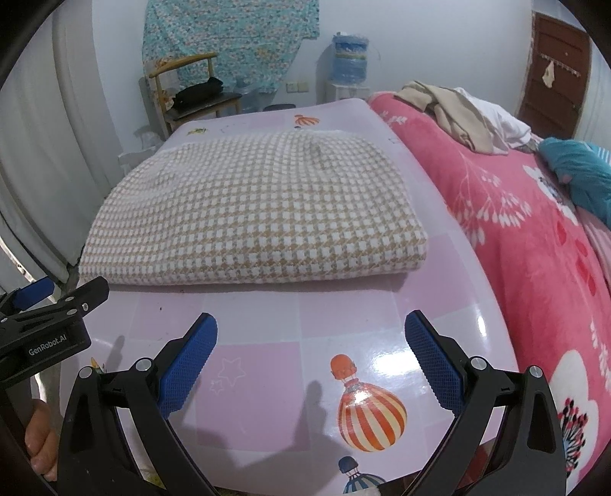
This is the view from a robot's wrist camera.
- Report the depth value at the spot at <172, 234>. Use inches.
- 8.9 in
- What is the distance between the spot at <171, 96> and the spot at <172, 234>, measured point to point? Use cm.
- 161.7 cm
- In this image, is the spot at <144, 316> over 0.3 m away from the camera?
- Nope
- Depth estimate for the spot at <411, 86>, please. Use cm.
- 51.6 cm
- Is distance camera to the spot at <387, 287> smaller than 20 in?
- Yep
